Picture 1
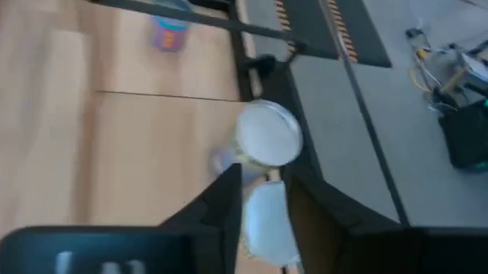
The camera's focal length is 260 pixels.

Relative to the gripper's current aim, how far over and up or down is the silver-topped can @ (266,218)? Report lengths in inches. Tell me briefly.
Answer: 0.5 inches right and 3.5 inches down, then it's aligned.
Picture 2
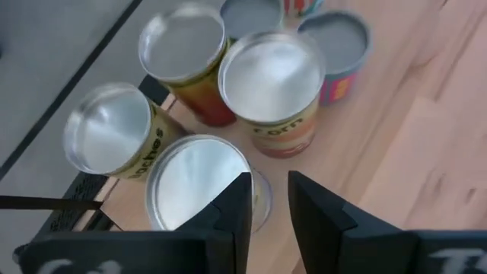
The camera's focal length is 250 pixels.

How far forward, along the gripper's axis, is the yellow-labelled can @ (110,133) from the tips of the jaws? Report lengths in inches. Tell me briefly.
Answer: 2.5 inches in the pointing direction.
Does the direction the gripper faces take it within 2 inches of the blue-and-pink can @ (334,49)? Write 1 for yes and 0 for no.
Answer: 0
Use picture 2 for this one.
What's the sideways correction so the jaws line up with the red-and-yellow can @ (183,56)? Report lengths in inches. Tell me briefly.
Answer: 2.1 inches left, roughly.
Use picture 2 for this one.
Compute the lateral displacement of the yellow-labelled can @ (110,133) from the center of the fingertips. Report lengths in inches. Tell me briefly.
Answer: Best guess: 4.1 inches left.
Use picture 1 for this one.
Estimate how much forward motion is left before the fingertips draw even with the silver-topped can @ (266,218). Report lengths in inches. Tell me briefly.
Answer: The silver-topped can @ (266,218): 3.3 inches.
